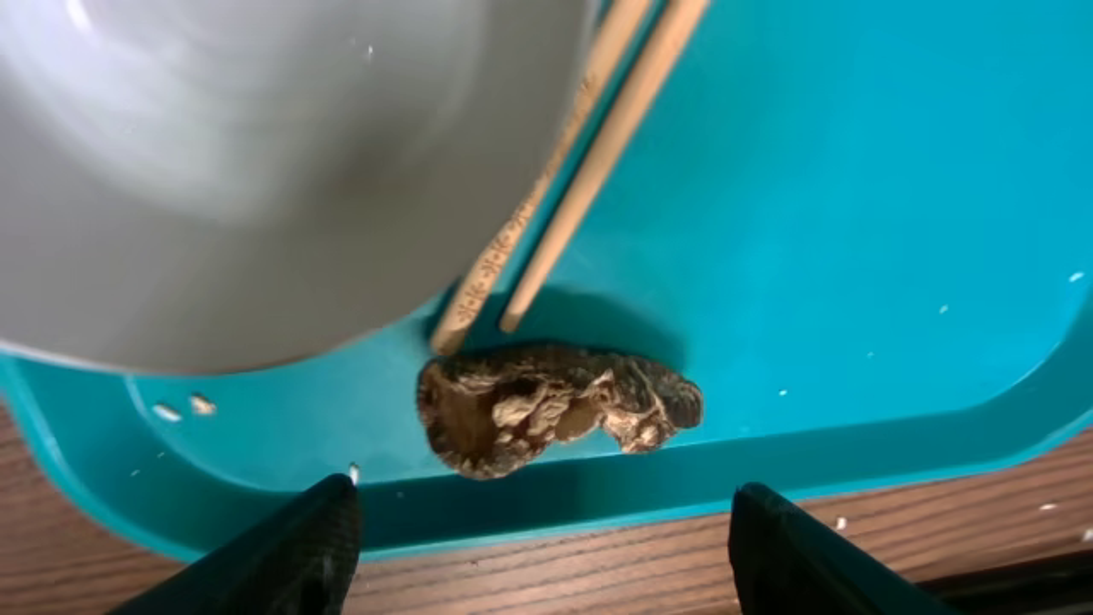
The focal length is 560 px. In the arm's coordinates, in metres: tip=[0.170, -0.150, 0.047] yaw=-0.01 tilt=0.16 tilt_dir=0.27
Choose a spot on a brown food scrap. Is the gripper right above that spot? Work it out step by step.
Brown food scrap: at (509, 400)
Going straight down, the gripper lands at: (520, 393)
Error right in the image ~ -0.003 m
Error up in the image ~ -0.002 m
Image right, in the arm's axes = (cos(yaw), sin(yaw)) = (cos(-0.01), sin(-0.01)) = (1.000, -0.010)
Image up, in the arm's axes = (-sin(yaw), cos(yaw)) = (0.010, 1.000)
Move = error right * image right + error up * image up = -0.003 * (1.000, -0.010) + (-0.002) * (0.010, 1.000) = (-0.003, -0.002) m
Target = tip + move = (0.170, -0.150) + (-0.003, -0.002) = (0.167, -0.152) m
Distance to move = sqrt((-0.003)**2 + (-0.002)**2) = 0.004 m
Lined up (within 0.02 m)? 0.004 < 0.02, so yes
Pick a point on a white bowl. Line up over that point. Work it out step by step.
White bowl: at (275, 154)
Going straight down, the gripper lands at: (520, 393)
Error right in the image ~ -0.051 m
Error up in the image ~ 0.050 m
Image right, in the arm's axes = (cos(yaw), sin(yaw)) = (cos(-0.01), sin(-0.01)) = (1.000, -0.010)
Image up, in the arm's axes = (-sin(yaw), cos(yaw)) = (0.010, 1.000)
Move = error right * image right + error up * image up = -0.051 * (1.000, -0.010) + 0.050 * (0.010, 1.000) = (-0.050, 0.051) m
Target = tip + move = (0.170, -0.150) + (-0.050, 0.051) = (0.120, -0.099) m
Distance to move = sqrt((-0.050)**2 + 0.051**2) = 0.071 m
Lined up to begin with (within 0.02 m)? 0.071 >= 0.02, so no
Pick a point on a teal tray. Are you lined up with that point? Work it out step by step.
Teal tray: at (832, 246)
Going straight down, the gripper lands at: (520, 393)
Error right in the image ~ 0.087 m
Error up in the image ~ 0.025 m
Image right, in the arm's axes = (cos(yaw), sin(yaw)) = (cos(-0.01), sin(-0.01)) = (1.000, -0.010)
Image up, in the arm's axes = (-sin(yaw), cos(yaw)) = (0.010, 1.000)
Move = error right * image right + error up * image up = 0.087 * (1.000, -0.010) + 0.025 * (0.010, 1.000) = (0.087, 0.024) m
Target = tip + move = (0.170, -0.150) + (0.087, 0.024) = (0.257, -0.126) m
Distance to move = sqrt(0.087**2 + 0.024**2) = 0.090 m
Lined up (within 0.02 m)? 0.090 >= 0.02, so no
